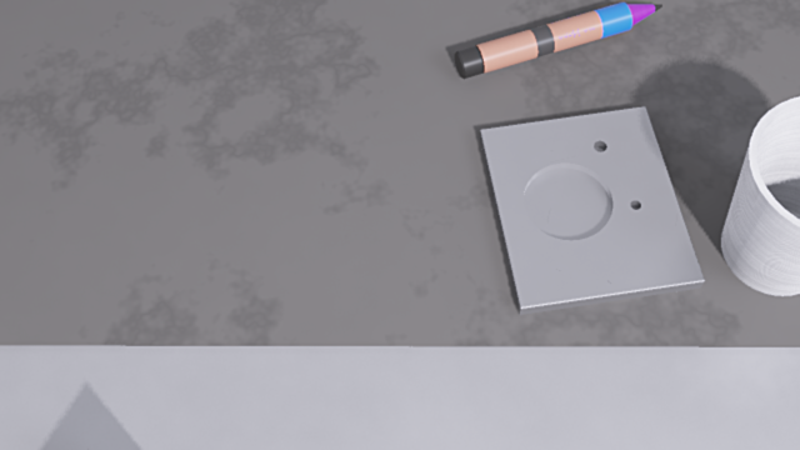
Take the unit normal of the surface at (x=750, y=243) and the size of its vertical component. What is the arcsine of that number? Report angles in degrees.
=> 8
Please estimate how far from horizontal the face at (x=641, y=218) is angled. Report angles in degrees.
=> 0
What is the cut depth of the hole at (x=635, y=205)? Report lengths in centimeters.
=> 0.6
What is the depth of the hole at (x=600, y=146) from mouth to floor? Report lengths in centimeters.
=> 0.7
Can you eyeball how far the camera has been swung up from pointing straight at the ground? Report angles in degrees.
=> 28
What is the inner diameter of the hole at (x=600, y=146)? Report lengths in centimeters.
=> 0.7
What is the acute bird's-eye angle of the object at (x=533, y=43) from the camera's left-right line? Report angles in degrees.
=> 19
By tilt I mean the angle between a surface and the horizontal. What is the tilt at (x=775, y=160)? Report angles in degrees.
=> 82
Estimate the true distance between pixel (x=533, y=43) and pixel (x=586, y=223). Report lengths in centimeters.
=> 11.0
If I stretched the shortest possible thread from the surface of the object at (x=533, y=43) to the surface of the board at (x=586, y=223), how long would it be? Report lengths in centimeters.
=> 3.7
